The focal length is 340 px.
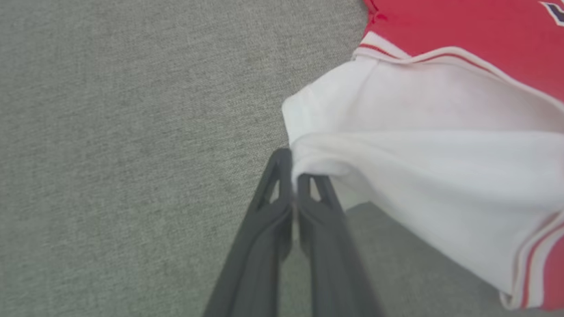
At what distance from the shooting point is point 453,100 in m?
0.14

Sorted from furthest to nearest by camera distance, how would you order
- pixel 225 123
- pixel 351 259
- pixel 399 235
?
pixel 225 123 > pixel 399 235 > pixel 351 259

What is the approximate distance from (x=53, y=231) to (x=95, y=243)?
2.1cm

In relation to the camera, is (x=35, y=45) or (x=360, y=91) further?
(x=35, y=45)

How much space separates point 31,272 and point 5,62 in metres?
0.12

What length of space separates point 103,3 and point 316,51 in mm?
134

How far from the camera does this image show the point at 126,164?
0.527 ft

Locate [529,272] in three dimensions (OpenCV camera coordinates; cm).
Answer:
(9.7, 4.5, 12.4)

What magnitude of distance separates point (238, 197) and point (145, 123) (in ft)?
0.20

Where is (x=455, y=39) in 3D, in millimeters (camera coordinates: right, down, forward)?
(87, -60, 157)

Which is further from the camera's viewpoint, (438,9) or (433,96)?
(438,9)

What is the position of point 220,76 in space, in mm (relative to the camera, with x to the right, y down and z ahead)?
(-31, -41, 168)

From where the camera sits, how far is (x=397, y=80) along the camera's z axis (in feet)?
0.49

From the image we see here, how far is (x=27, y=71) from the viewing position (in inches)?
7.43

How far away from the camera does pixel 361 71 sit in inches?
6.02

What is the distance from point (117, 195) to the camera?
0.515 feet

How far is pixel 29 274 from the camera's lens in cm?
15.3

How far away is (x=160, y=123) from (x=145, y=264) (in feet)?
0.21

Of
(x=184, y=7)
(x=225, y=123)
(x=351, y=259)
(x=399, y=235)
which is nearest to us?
(x=351, y=259)

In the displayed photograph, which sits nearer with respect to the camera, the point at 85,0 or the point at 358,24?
the point at 358,24

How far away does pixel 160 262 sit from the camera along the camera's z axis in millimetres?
147

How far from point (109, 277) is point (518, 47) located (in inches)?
8.53

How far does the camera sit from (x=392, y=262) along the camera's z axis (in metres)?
0.14
